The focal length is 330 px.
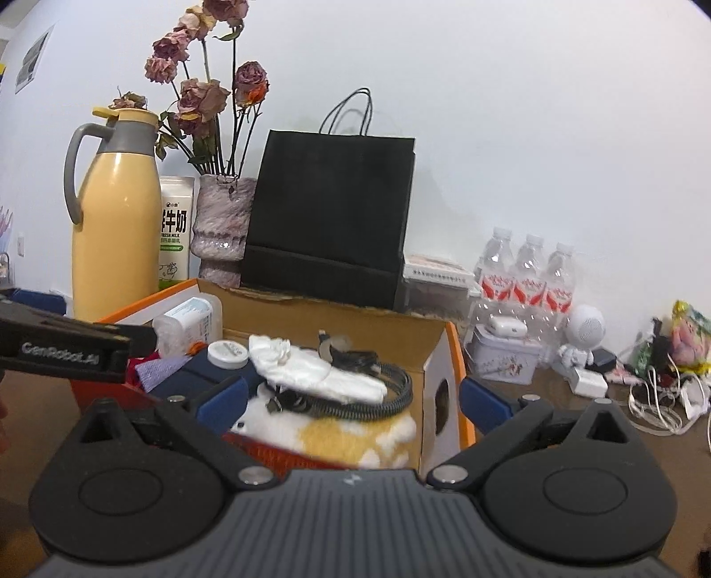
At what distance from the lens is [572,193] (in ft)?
1.626

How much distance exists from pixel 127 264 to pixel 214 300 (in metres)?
0.136

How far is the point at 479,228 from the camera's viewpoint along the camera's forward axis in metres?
0.551

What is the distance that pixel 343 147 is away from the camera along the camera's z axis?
0.474 meters

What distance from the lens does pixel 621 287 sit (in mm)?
503

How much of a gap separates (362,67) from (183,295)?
520mm

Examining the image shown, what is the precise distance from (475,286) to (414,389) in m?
0.174

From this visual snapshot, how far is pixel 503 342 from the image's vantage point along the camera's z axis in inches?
17.59

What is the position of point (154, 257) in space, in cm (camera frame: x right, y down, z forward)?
(-27.3, -5.5, 39.2)

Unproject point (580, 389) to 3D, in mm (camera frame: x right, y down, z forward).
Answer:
(354, 144, 418)

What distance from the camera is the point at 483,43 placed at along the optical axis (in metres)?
0.467

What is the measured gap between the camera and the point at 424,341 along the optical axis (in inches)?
14.55

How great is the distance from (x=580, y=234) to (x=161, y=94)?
0.991 metres

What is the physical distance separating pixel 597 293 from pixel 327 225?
0.524 metres

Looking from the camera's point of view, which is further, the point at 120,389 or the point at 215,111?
the point at 215,111

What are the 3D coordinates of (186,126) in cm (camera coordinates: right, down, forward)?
(-26.8, -27.2, 42.9)

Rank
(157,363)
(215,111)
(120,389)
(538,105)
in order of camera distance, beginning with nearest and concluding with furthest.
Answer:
(120,389)
(157,363)
(215,111)
(538,105)

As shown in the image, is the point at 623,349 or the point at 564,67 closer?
the point at 564,67

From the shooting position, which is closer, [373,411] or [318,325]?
[373,411]

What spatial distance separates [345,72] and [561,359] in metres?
0.680

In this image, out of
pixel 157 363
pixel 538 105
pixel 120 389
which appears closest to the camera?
pixel 120 389

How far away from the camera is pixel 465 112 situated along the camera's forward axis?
51.1cm

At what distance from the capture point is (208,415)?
97 mm
